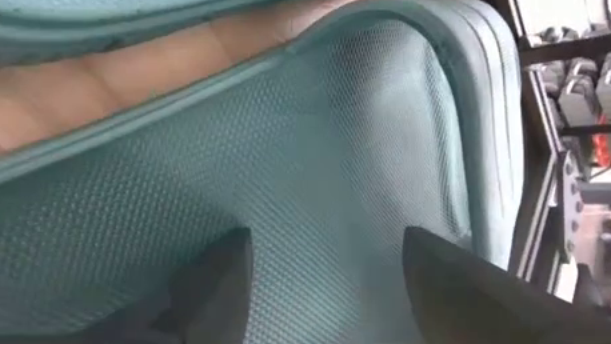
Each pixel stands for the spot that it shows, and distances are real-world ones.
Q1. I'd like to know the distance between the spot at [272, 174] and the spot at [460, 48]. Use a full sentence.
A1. The Euclidean distance from the spot at [272, 174] to the spot at [460, 48] measures 5.7 centimetres.

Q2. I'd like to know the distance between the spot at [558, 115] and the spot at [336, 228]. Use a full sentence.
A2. The Euclidean distance from the spot at [558, 115] to the spot at [336, 228] measures 264.5 centimetres.

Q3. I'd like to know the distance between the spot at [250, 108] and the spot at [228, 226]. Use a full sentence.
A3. The Euclidean distance from the spot at [250, 108] to the spot at [228, 226] measures 3.2 centimetres.

